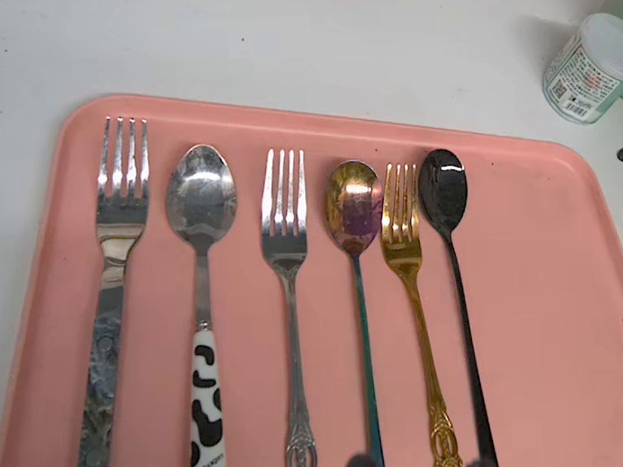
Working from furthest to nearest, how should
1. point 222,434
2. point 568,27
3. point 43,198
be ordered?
point 568,27
point 43,198
point 222,434

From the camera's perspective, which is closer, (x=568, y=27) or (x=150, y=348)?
(x=150, y=348)

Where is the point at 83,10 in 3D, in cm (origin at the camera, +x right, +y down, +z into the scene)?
(-14.6, -14.0, 38.8)

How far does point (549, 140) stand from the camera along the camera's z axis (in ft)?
1.447

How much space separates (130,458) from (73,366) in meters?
0.049

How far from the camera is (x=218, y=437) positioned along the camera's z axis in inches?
11.00

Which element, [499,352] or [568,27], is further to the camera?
[568,27]

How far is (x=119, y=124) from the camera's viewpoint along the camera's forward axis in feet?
1.077

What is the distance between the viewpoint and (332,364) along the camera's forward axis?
318 millimetres

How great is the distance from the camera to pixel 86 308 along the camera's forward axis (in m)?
0.306

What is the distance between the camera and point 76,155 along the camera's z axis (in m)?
0.340

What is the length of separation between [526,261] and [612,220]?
0.351 feet

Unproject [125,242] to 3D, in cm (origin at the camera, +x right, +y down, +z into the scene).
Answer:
(-9.4, 0.2, 32.1)

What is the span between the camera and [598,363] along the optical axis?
0.353m

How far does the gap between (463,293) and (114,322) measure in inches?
7.82

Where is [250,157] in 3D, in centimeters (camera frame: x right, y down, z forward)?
(-3.6, -4.8, 36.4)

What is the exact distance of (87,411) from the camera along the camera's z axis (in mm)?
278

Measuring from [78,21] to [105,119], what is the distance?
0.315 feet

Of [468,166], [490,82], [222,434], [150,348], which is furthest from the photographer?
[490,82]

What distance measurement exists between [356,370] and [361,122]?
161 mm

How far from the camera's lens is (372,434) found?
0.304 m

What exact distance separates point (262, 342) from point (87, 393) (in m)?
0.081

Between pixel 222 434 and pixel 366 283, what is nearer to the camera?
pixel 222 434
